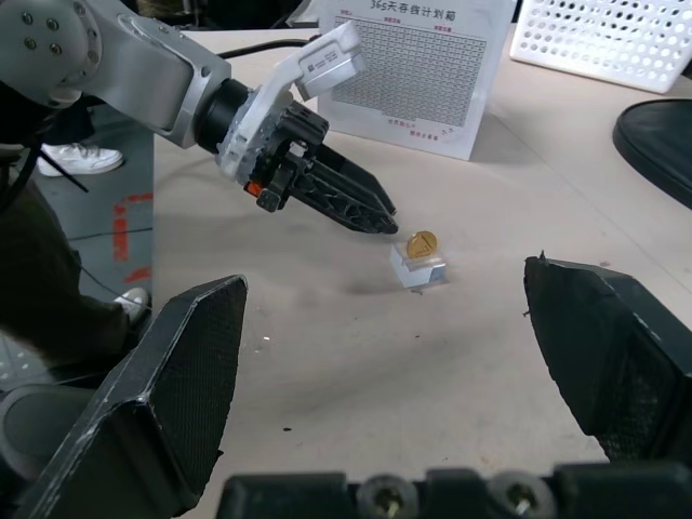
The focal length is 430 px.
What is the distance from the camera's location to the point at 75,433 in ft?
0.180

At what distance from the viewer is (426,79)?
1.250 ft

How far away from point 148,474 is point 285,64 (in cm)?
22.1

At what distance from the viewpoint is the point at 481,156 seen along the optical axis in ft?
1.408

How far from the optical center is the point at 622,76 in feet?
1.792

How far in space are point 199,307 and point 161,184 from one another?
0.322 m

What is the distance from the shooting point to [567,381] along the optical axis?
8.2 centimetres

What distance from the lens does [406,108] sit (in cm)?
40.4

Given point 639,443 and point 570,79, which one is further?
point 570,79

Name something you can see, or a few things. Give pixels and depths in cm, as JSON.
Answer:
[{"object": "coin", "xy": [424, 242], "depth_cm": 28.7}]

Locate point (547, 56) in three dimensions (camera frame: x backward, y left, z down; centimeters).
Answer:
(-58.0, -28.5, -28.0)

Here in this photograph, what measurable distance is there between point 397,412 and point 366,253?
4.82 inches

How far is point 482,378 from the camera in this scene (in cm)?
25.4

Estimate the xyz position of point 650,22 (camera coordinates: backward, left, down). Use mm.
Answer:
(-503, -370, -285)

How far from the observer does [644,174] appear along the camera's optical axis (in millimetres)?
412

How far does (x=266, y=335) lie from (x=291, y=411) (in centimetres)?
5.2

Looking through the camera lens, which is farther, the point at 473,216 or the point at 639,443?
the point at 473,216

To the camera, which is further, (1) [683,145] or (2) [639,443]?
(1) [683,145]
